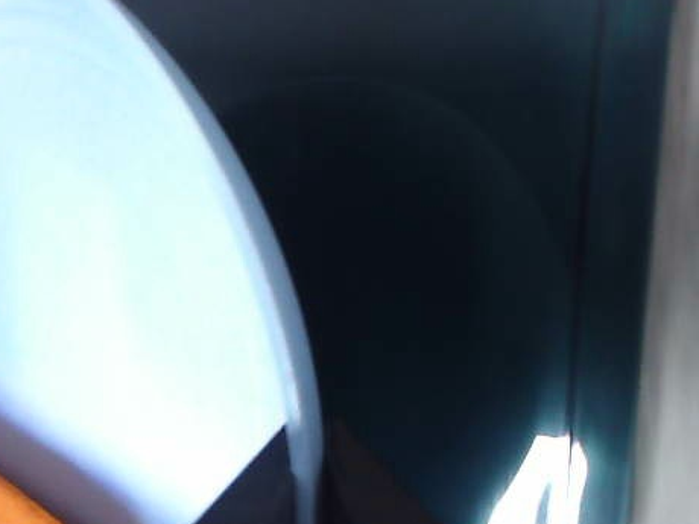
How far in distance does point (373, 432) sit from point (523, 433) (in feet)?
0.126

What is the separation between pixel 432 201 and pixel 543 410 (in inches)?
2.15

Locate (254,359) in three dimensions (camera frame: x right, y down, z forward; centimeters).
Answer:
(-1.8, 1.8, 12.8)

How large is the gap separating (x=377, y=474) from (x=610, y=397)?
7.3 cm

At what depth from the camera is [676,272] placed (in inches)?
5.81

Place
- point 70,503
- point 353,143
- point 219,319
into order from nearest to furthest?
point 219,319 < point 70,503 < point 353,143

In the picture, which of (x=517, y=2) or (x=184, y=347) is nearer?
(x=184, y=347)

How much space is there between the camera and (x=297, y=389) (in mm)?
99

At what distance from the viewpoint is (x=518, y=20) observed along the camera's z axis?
0.158m

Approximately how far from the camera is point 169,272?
0.438ft

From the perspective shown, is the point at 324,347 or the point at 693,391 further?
the point at 324,347

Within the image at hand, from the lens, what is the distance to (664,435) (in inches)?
5.83

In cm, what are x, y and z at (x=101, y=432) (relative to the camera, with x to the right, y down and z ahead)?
(-5.5, 3.8, 14.8)

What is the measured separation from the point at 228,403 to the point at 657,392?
0.090 meters

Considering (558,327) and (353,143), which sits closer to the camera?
(558,327)

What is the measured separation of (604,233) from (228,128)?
105 millimetres

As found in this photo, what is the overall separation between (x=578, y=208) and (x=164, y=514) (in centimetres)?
10.9

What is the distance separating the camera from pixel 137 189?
13.4 cm

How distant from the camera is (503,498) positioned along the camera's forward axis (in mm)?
161

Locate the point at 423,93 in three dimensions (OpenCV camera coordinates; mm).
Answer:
(18, -41, 168)

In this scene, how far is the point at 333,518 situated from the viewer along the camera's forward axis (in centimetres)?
9.7

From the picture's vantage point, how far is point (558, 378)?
6.07 inches

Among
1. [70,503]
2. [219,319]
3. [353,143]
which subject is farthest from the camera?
[353,143]
